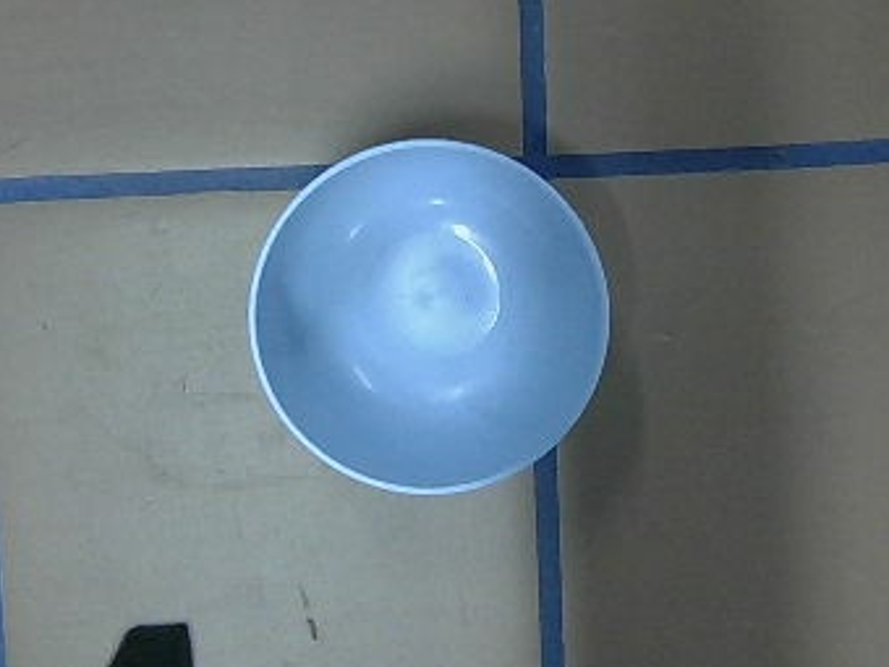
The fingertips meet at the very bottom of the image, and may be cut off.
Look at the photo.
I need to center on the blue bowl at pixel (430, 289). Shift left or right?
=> Left
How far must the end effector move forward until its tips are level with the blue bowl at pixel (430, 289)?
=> 34.9 cm
